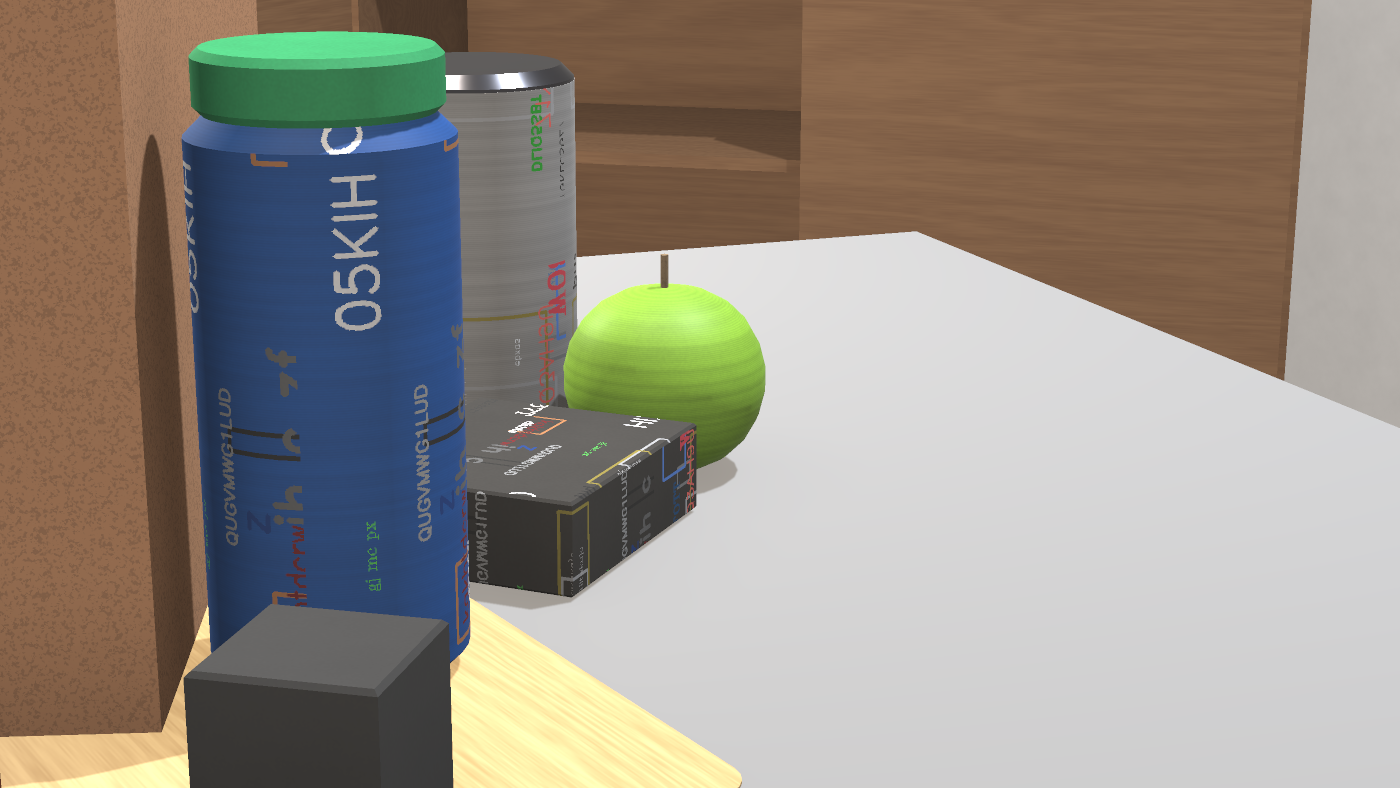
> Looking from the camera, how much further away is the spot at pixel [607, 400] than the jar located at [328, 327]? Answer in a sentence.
It's 18.0 centimetres deeper.
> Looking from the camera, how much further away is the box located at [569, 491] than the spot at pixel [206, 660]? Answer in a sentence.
It's 15.1 centimetres deeper.
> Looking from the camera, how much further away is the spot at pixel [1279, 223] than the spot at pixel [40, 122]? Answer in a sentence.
It's 127.0 centimetres deeper.
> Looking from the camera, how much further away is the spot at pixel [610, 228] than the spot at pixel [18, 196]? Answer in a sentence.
It's 169.5 centimetres deeper.
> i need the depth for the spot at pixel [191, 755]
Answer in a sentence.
It's roughly 44.8 centimetres from the lens.
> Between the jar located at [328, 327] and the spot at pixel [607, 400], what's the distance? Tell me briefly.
Straight line: 18.9 centimetres.
